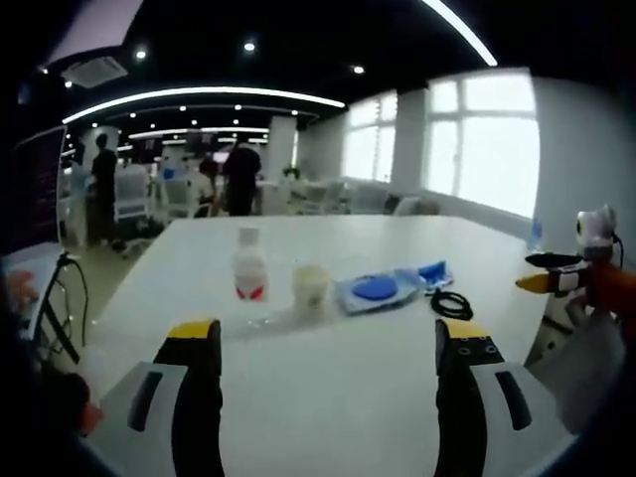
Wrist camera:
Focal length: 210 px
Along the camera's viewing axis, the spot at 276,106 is 180.1 inches out.
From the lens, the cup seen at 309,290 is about 13.6 inches away.
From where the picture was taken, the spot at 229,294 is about 15.8 inches away.
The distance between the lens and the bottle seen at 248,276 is 11.4 inches.
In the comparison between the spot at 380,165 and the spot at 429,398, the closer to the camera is the spot at 429,398.
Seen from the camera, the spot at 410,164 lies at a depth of 114.6 inches.
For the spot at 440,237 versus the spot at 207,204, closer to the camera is the spot at 440,237.
